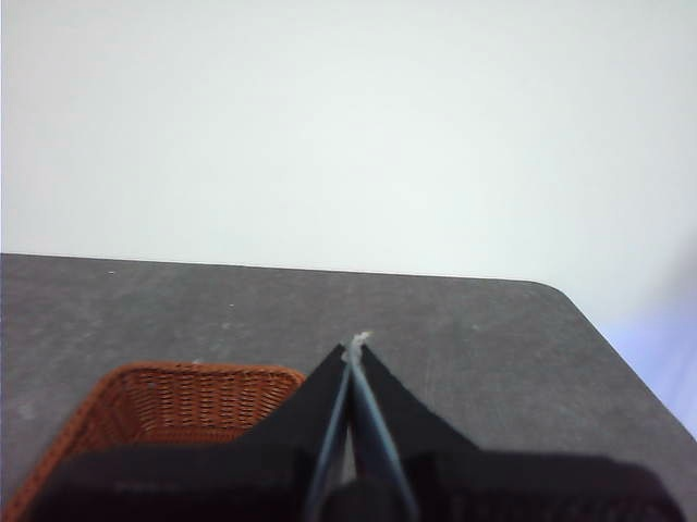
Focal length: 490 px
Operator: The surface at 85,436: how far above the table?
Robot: 2.1 in.
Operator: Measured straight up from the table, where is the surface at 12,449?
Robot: 0.0 in.
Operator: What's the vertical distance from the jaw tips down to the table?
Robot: 11.0 in.
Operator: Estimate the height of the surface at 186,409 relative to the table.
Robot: 1.1 in.
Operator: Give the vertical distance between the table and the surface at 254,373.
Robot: 2.5 in.
